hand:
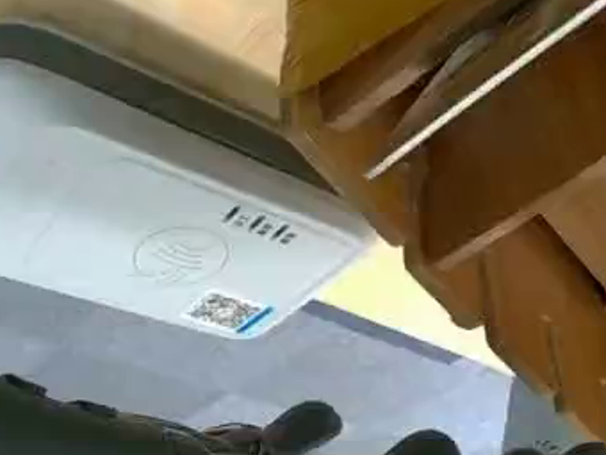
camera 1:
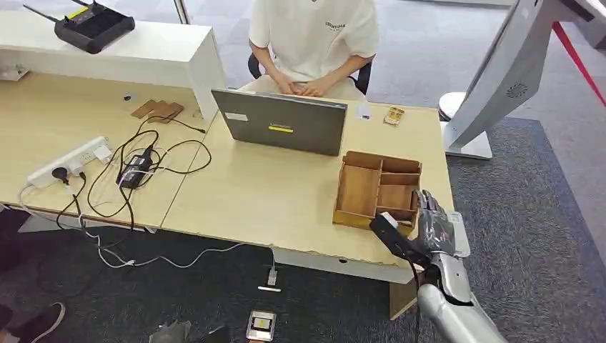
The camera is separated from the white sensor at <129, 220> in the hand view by 0.23m.
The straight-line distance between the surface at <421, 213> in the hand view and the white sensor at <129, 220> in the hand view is 0.10m.
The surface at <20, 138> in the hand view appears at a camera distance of 0.21m.
